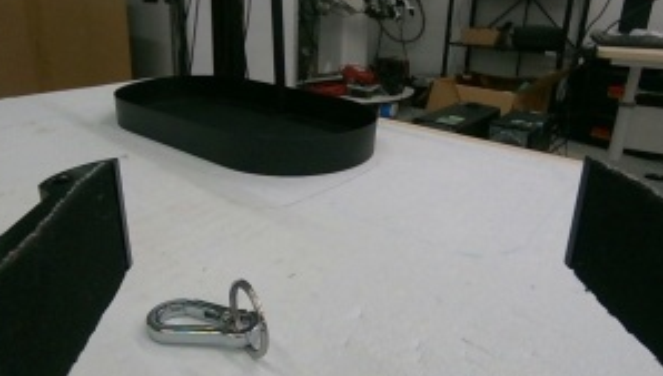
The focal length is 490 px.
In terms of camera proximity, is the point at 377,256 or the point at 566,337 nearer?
the point at 566,337

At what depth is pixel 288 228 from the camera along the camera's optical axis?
0.283 metres

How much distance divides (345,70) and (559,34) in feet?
4.264

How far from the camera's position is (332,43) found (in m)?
3.302

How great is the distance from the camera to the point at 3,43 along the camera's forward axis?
5.711 feet

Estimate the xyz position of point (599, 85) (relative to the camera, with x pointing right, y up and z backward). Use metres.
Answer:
(1.412, 0.545, -2.629)

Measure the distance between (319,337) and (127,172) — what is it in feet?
0.755

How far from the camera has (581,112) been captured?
2.720 metres

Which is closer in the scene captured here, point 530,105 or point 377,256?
point 377,256

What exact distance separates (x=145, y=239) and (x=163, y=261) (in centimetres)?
2.8

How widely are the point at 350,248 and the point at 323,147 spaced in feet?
0.372

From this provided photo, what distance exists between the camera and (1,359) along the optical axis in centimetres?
5.3

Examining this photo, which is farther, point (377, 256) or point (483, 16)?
point (483, 16)

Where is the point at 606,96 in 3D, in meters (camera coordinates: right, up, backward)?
(1.447, 0.486, -2.634)

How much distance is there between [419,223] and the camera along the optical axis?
0.297 metres

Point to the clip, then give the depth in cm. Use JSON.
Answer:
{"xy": [208, 323], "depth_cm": 20.1}

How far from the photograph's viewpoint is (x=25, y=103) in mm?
559

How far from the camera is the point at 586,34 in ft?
9.544
